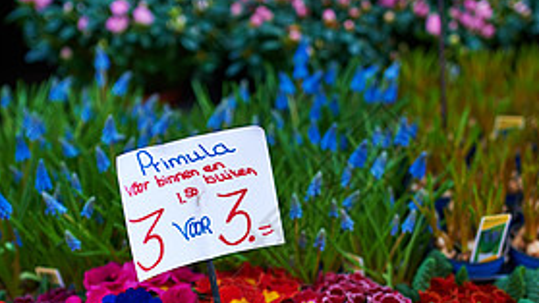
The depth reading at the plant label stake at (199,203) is 108.1 cm.
